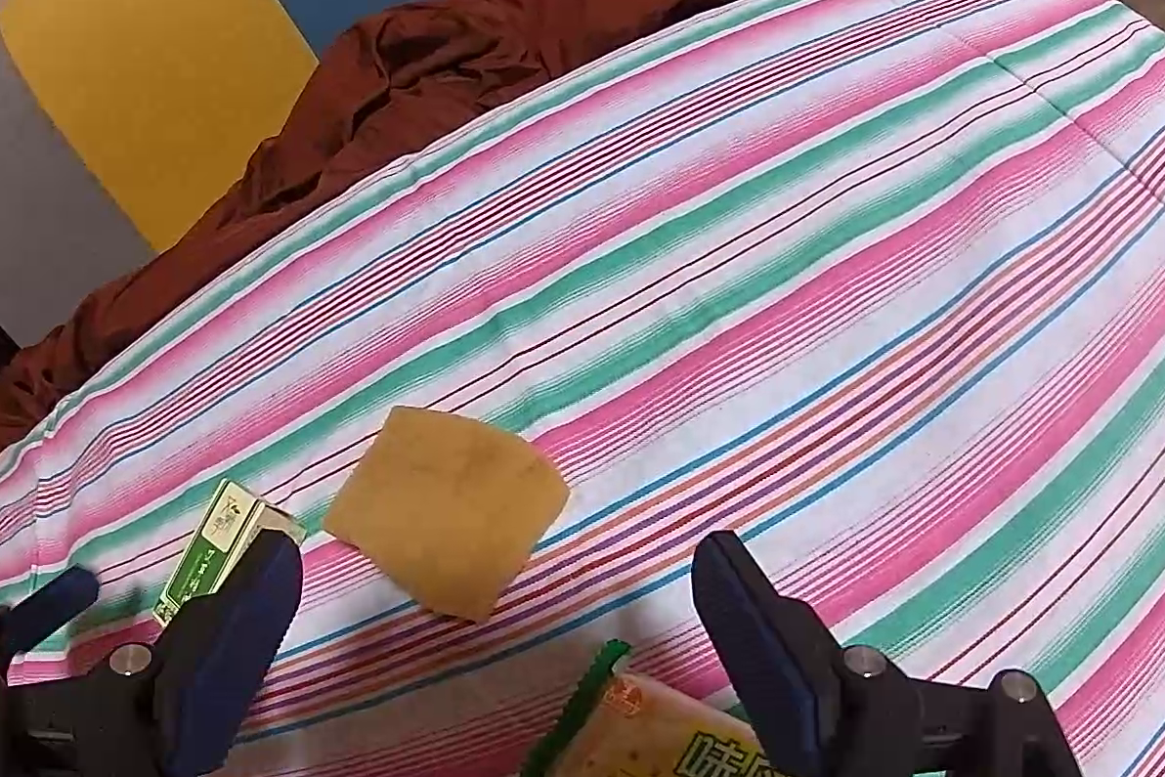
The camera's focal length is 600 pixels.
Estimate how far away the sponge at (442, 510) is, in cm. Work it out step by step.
True size ≈ 6.1 cm
Edges: (393, 583), (500, 427)
Size in pixels = sqrt((500 - 393)^2 + (583 - 427)^2) = 189 px
Depth = focal length * true size / size in pixels = 600 * 6.1 / 189 = 19.4 cm
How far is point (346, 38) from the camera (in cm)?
46.4
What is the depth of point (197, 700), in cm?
6.7
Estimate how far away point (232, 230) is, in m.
0.383
